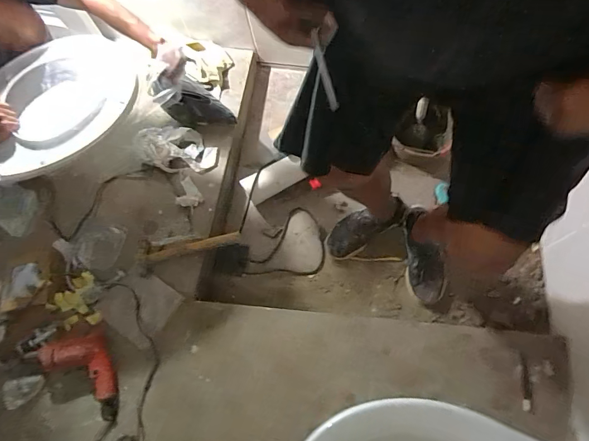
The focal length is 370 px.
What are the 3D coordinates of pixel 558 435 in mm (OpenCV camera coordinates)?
(608, 498, 802)

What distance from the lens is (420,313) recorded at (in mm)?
1034

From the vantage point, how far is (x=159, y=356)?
103.4 cm

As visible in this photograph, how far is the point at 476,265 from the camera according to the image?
3.502ft

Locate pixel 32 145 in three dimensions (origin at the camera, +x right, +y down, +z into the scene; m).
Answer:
(-0.574, -0.166, 0.881)

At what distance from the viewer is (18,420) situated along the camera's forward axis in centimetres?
99.2

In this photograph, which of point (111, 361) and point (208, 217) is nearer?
point (111, 361)

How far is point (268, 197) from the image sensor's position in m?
1.220

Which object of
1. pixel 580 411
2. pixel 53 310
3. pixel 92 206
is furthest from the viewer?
pixel 92 206

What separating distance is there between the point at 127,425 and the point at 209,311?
1.078 ft

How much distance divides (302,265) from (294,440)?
47.5 centimetres

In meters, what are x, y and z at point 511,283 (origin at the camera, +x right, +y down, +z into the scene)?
(0.635, 0.184, 1.031)

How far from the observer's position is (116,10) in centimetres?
100.1

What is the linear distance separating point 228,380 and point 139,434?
9.38 inches

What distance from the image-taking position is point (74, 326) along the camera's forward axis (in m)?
1.078

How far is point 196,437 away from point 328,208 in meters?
0.727

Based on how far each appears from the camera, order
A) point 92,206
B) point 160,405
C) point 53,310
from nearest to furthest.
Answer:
1. point 160,405
2. point 53,310
3. point 92,206

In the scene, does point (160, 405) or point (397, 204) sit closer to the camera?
point (160, 405)

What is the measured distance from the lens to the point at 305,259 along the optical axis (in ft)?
3.869

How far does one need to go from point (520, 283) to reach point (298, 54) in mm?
1181

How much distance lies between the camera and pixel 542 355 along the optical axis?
0.895 metres

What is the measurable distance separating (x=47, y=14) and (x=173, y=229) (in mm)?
963

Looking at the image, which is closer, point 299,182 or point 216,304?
point 216,304
